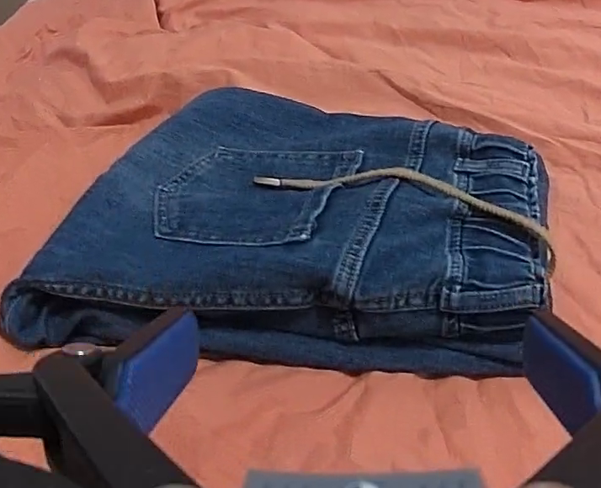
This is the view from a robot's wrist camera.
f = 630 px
Query: The folded pants @ (288, 251) and the spot at pixel (316, 58): which of them is farther from the lens?
1. the spot at pixel (316, 58)
2. the folded pants @ (288, 251)
Result: 1
Query: Camera-to-spot at pixel (146, 17) range?
1. 81.7 centimetres
2. 132.9 centimetres
Result: 1
Query: What's farther from the viewpoint: the spot at pixel (39, 290) or the spot at pixel (133, 172)?
1. the spot at pixel (39, 290)
2. the spot at pixel (133, 172)
Result: 2
Query: What's the distance to the spot at pixel (66, 145) from the camera position?
1. 40.1 centimetres
2. 80.3 centimetres
3. 28.3 centimetres
4. 56.7 centimetres
Result: 4
Query: camera to the spot at pixel (295, 127) distance pls
1. 53.3 centimetres
2. 18.5 centimetres
3. 31.4 centimetres
4. 90.5 centimetres
Result: 1
Query: Work out how far the spot at pixel (85, 112) is from the camera's viewpoint.
1. 41.9 centimetres
2. 60.9 centimetres
3. 28.9 centimetres
4. 19.9 centimetres
Result: 2
Query: How far off is the folded pants @ (288, 251) from the spot at pixel (133, 172)?
1. 3.2 centimetres
2. 5.6 centimetres
3. 9.7 centimetres
4. 16.8 centimetres
Result: 4
